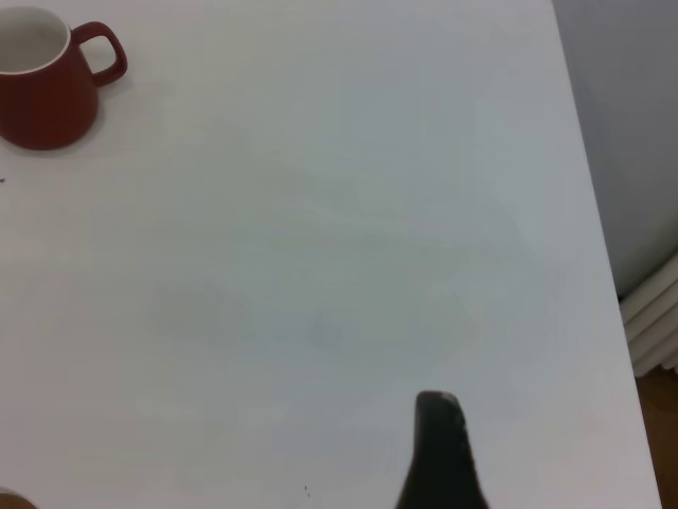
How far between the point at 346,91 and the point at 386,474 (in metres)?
0.36

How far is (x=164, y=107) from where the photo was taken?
1.963 ft

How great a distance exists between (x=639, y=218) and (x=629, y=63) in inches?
14.38

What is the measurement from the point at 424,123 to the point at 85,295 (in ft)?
1.11

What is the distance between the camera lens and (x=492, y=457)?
1.518ft

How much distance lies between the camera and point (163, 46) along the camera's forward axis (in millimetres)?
637

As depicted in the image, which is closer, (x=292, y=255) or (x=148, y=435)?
(x=148, y=435)

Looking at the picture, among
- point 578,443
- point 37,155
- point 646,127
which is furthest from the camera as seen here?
point 646,127

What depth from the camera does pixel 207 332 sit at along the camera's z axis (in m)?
0.49

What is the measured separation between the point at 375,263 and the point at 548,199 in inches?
6.88

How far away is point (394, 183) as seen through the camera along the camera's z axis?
1.894 ft

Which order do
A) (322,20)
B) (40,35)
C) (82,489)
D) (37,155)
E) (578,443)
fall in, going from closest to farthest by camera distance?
(82,489) → (578,443) → (40,35) → (37,155) → (322,20)

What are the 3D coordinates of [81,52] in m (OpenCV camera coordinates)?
(-0.205, -0.169, 0.528)

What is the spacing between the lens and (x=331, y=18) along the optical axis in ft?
2.22

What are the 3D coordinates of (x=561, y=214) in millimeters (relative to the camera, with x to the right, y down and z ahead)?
(203, -40, 575)

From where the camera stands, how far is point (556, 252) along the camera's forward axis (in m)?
0.56

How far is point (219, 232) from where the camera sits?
1.761 feet

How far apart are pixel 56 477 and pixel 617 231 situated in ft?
3.29

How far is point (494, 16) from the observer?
27.57 inches

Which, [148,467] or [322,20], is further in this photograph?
[322,20]

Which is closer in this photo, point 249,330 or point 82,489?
point 82,489

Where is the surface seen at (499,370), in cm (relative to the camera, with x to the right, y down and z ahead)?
(12.8, 8.5, 49.7)

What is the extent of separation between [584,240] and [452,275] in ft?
0.41
